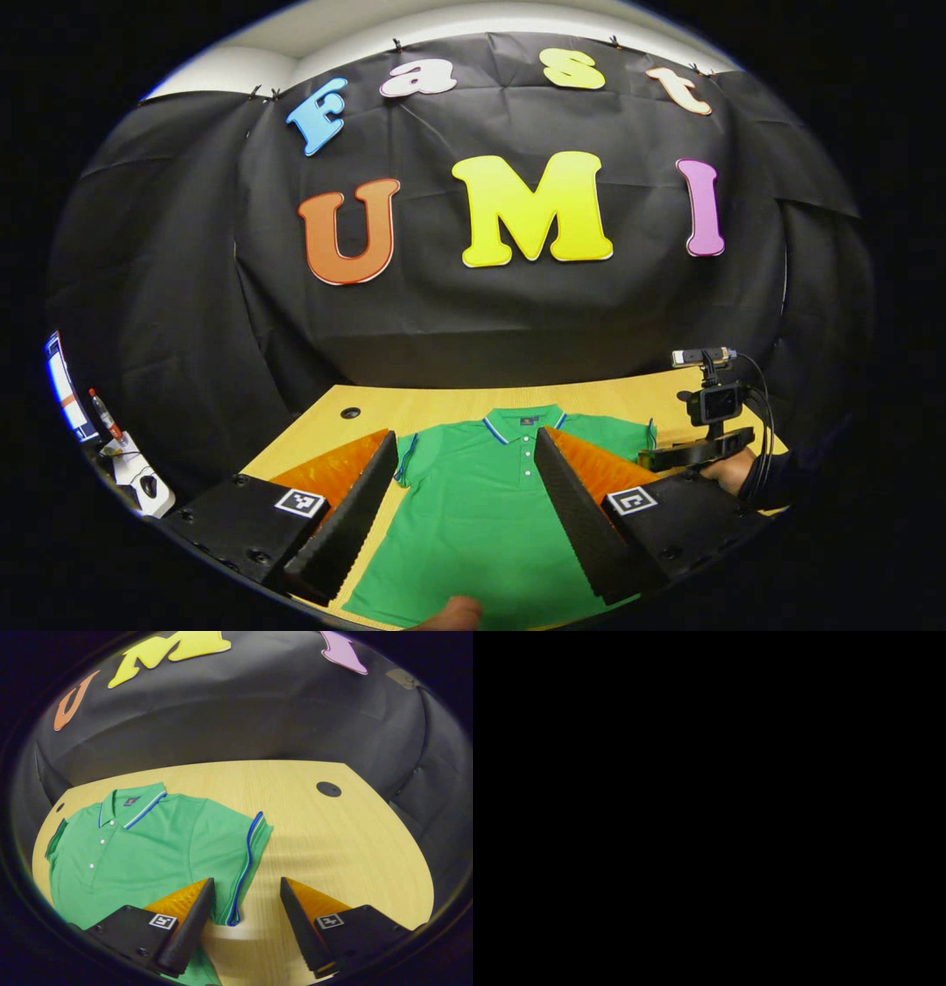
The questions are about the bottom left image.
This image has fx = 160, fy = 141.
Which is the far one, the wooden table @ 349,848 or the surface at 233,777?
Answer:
the surface at 233,777
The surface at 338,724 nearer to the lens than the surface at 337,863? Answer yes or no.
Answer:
no
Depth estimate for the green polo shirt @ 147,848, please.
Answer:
18.2 centimeters
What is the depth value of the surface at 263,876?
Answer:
15.2 centimeters
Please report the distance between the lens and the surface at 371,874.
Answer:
12.6 centimeters
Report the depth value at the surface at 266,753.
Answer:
38.1 centimeters
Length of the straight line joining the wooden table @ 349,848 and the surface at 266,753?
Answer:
31.7 centimeters
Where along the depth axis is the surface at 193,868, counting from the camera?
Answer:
16.5 centimeters
